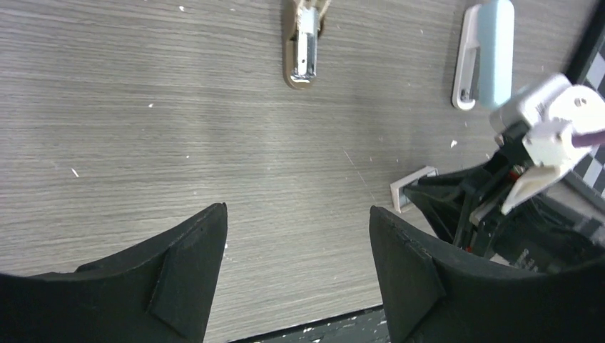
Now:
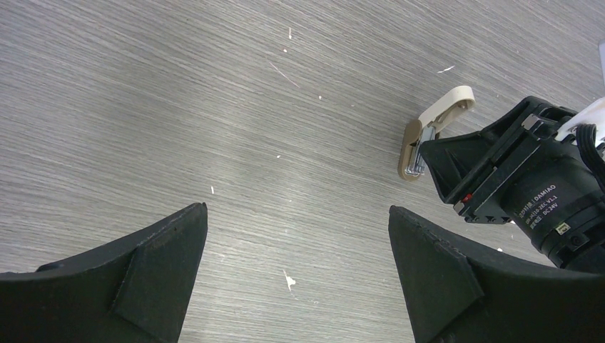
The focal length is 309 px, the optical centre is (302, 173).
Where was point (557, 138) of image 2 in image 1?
moved
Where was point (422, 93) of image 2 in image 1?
out of view
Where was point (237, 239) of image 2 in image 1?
[136, 220]
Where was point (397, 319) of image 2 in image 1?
[355, 245]
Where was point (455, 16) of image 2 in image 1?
out of view
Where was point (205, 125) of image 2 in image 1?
[22, 89]
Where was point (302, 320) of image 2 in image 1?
[250, 280]
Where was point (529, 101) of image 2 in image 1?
moved
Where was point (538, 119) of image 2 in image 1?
moved
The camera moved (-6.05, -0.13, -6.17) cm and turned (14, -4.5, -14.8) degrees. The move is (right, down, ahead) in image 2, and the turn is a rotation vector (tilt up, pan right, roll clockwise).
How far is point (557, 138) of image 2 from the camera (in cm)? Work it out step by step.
Same point in image 1: it moved, so can't triangulate
Depth by eye ≈ 19.6 cm
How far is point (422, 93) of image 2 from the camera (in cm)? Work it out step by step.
Same point in image 1: out of view, so can't triangulate
Depth by eye ≈ 34.4 cm
